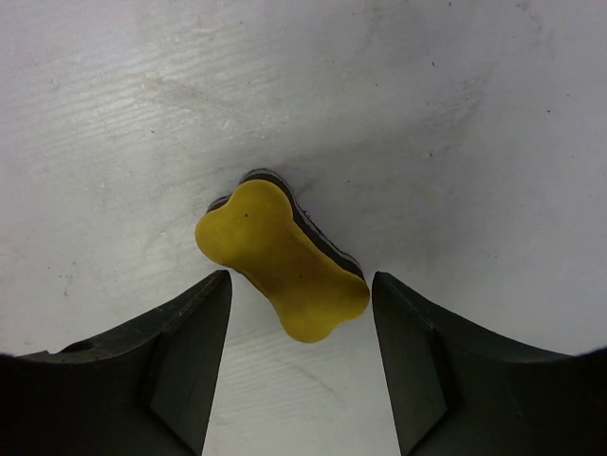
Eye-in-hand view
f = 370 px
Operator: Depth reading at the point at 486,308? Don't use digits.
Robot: seventeen centimetres
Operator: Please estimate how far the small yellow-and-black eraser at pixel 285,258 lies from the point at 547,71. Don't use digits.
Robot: twelve centimetres
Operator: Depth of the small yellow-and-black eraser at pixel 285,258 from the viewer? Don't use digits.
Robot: fourteen centimetres
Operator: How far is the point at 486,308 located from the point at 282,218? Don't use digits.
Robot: eleven centimetres
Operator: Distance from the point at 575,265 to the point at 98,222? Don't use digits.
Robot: twenty-one centimetres
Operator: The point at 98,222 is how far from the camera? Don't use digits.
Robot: fifteen centimetres
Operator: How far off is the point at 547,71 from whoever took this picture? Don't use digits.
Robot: thirteen centimetres
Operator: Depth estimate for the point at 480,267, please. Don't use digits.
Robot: sixteen centimetres
